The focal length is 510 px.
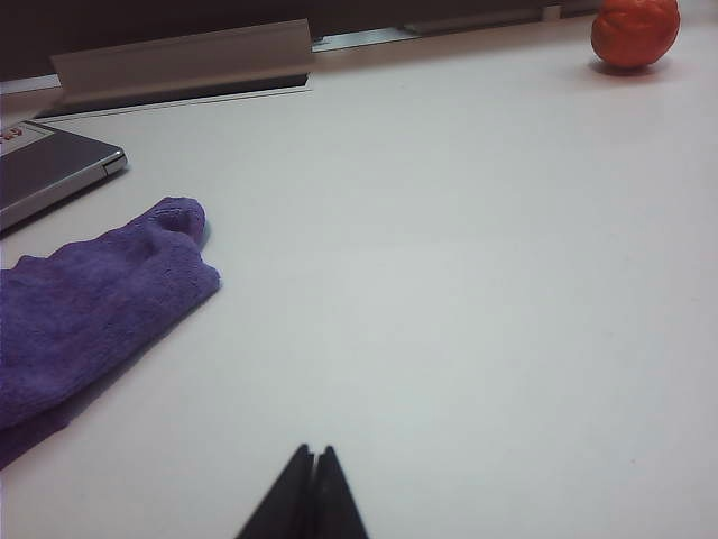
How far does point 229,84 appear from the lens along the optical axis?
27.52 inches

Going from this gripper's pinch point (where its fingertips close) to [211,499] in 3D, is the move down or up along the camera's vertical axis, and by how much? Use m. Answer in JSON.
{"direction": "down", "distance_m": 0.062}

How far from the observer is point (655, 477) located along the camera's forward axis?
0.203 metres

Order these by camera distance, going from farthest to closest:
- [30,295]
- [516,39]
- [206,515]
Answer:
1. [516,39]
2. [30,295]
3. [206,515]

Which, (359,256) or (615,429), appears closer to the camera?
(615,429)

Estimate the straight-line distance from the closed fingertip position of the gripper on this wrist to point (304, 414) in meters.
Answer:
0.158

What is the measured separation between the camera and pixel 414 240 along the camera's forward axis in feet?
1.147

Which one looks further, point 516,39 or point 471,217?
point 516,39

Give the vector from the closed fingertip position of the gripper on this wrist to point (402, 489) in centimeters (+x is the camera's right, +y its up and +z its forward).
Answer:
(2.4, -5.5, 11.7)

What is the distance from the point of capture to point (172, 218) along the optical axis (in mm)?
372

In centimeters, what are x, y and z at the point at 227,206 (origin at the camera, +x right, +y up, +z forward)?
(-11.5, 5.1, 42.4)

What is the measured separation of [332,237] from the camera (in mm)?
367

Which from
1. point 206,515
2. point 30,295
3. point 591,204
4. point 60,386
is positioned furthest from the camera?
point 591,204

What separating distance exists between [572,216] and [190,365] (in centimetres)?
26.3

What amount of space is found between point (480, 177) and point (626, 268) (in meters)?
0.142

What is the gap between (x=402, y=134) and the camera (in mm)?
492

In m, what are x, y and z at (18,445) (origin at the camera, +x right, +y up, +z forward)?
(-0.172, -0.088, 0.253)

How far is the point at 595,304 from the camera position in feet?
0.919

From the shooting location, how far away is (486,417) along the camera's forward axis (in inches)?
9.21

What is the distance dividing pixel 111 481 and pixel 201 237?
19.2 centimetres

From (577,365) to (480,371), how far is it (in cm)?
4.6

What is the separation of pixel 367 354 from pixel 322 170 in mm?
228

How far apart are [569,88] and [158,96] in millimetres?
524

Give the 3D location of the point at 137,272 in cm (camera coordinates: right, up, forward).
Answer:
(-14.3, -0.3, 32.1)

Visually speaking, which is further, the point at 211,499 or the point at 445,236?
the point at 445,236

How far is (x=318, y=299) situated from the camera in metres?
0.314

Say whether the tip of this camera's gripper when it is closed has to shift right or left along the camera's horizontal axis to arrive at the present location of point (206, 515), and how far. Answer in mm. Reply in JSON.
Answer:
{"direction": "left", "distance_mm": 57}
